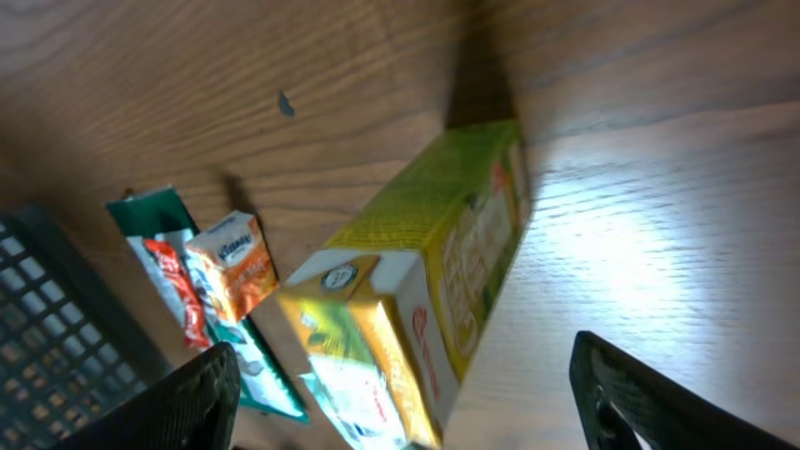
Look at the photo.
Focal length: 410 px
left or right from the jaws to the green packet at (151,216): left
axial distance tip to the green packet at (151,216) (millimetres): 286
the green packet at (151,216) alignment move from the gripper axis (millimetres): 240 left and 86 down
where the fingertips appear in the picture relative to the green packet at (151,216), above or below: below
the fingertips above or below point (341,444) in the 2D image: above
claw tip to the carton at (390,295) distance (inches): 0.7
